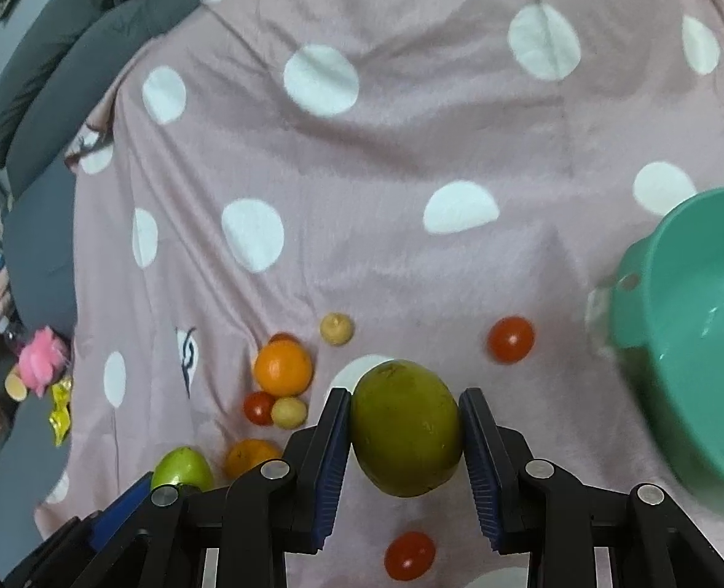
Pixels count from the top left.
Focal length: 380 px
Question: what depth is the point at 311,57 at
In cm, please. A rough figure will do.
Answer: 29 centimetres

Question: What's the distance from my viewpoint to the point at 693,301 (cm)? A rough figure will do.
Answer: 18 centimetres

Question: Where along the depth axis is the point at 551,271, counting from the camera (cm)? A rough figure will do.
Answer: 24 centimetres

